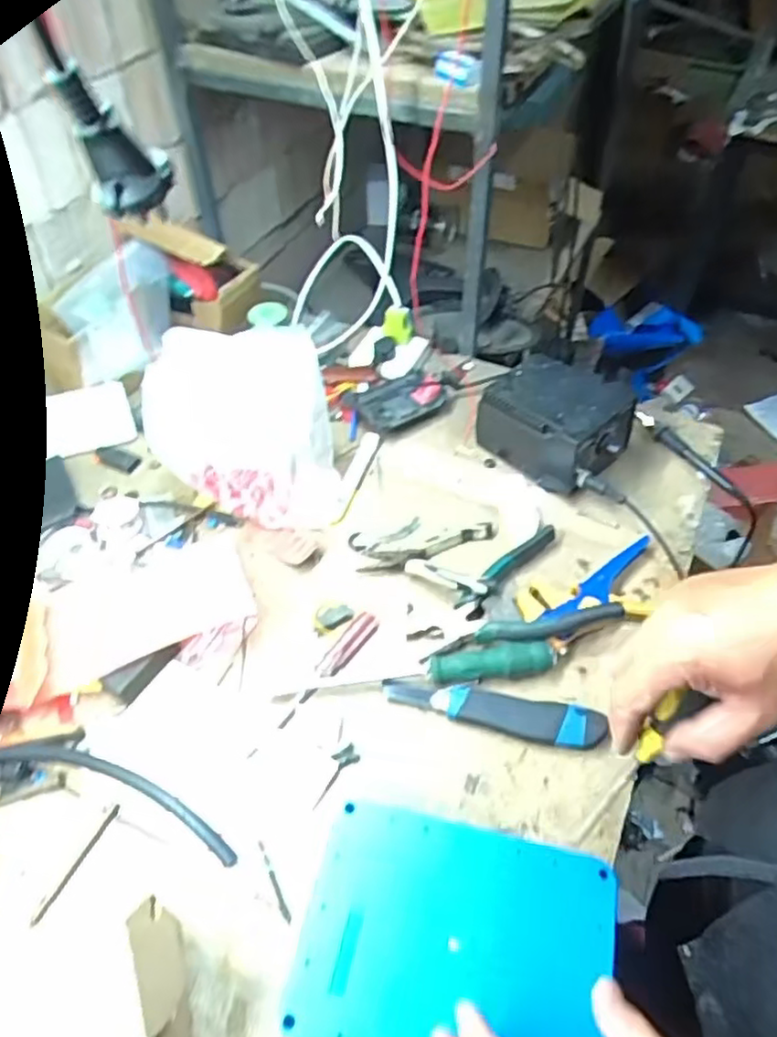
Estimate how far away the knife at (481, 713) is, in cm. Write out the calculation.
Opposite edges: (383, 691), (608, 734)
True span across the view ≈ 20.4 cm
Span in the image = √((608 - 383)² + (734 - 691)²) = 229 px
Focal length ≈ 680 px
Depth = focal length × true span / span in the image = 680 × 20.4 / 229 = 60.6 cm
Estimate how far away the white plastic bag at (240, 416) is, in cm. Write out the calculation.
Opposite edges: (268, 328), (268, 528)
True span across the view ≈ 21.4 cm
Span in the image = 528 - 328 = 200 px
Depth = focal length × true span / span in the image = 680 × 21.4 / 200 = 72.8 cm
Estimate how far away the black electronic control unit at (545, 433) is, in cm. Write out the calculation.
Opposite edges: (482, 393), (626, 447)
True span across the view ≈ 17.9 cm
Span in the image = √((626 - 482)² + (447 - 393)²) = 154 px
Depth = focal length × true span / span in the image = 680 × 17.9 / 154 = 79.0 cm
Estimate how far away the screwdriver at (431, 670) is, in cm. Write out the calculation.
Opposite edges: (276, 693), (552, 668)
True span across the view ≈ 25.5 cm
Span in the image = √((552 - 276)² + (693 - 668)²) = 277 px
Depth = focal length × true span / span in the image = 680 × 25.5 / 277 = 62.6 cm
